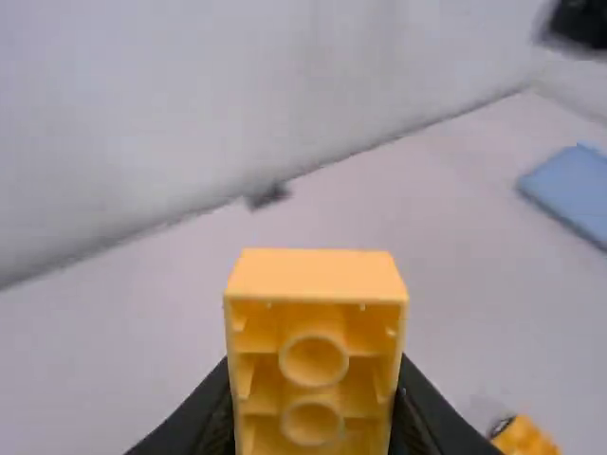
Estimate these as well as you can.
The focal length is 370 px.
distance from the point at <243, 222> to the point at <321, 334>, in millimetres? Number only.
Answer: 397
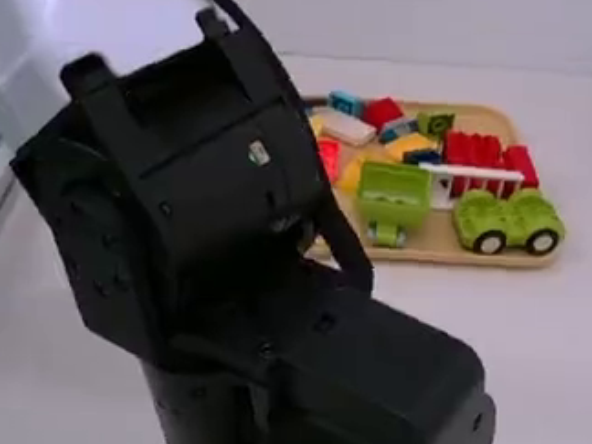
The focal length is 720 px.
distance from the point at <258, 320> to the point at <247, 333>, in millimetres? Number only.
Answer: 6
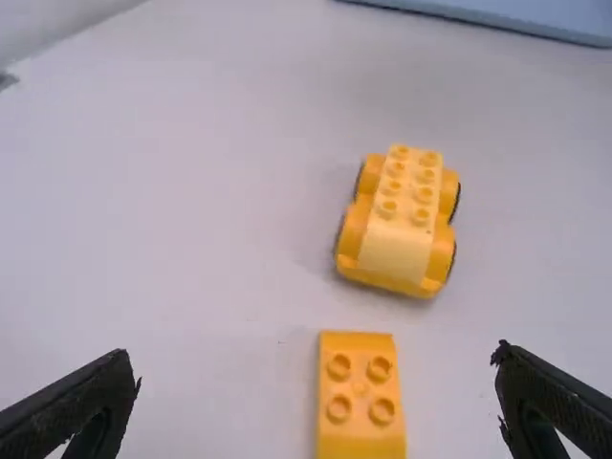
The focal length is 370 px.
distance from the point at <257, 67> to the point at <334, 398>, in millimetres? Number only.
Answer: 320
